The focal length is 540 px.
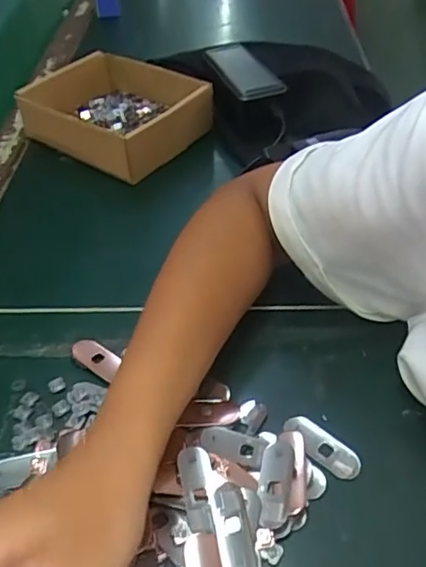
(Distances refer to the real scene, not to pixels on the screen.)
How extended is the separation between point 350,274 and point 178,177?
254mm

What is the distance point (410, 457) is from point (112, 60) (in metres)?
0.507

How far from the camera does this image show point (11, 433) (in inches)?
13.46

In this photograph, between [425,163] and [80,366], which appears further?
[80,366]

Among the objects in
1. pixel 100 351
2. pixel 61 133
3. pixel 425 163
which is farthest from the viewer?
pixel 61 133

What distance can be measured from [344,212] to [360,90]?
0.315 metres

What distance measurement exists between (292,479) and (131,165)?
332 mm

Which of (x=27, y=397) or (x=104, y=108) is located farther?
(x=104, y=108)

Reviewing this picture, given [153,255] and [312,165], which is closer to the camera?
[312,165]

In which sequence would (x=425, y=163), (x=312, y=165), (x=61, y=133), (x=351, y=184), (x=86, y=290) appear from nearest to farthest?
(x=425, y=163) → (x=351, y=184) → (x=312, y=165) → (x=86, y=290) → (x=61, y=133)

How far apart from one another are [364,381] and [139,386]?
0.156 m

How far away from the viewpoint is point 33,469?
317mm

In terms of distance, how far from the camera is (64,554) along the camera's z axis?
20.6 cm

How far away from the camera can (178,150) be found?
562 mm

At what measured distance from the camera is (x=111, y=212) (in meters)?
0.499

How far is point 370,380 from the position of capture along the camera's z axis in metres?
0.360

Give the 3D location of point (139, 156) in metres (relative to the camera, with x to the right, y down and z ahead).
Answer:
(-0.071, -0.122, 0.519)

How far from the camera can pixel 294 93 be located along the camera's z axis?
576mm

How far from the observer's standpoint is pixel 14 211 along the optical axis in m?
0.492

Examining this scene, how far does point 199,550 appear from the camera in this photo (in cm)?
28.3

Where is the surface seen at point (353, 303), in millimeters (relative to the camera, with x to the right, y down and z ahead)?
(98, 14, 380)

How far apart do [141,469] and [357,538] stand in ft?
0.423

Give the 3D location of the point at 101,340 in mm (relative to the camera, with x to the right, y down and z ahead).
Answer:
(-80, 41, 391)
